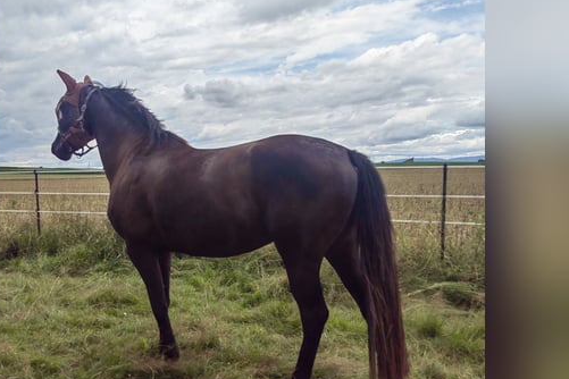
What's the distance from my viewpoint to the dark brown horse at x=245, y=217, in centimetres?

351.3 cm

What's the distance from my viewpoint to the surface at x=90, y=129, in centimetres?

430.6 cm

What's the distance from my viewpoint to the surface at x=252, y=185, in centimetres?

345.9 cm

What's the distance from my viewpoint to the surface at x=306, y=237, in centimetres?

332.0 cm

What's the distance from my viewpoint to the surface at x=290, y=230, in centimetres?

335.4 cm

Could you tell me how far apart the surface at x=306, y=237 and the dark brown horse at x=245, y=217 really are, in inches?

16.9 in

